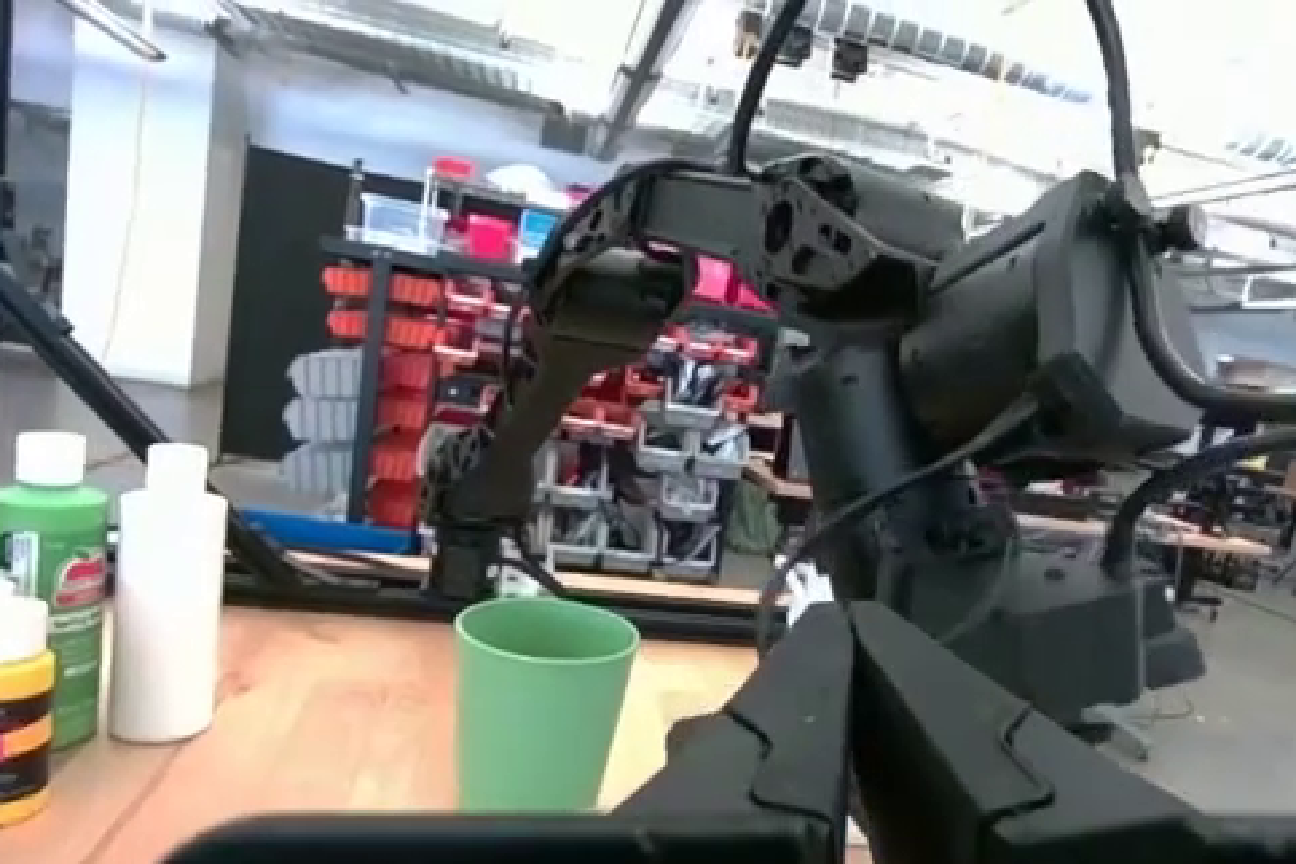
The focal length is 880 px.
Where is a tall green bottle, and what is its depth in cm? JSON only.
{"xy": [46, 513], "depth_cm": 43.2}
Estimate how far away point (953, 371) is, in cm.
27.1
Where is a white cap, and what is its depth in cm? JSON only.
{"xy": [46, 452], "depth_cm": 43.9}
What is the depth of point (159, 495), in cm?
46.3
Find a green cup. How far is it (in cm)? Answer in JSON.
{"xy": [519, 693], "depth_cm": 37.9}
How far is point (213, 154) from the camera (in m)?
3.927
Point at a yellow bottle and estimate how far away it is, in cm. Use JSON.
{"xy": [6, 674], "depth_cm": 38.5}
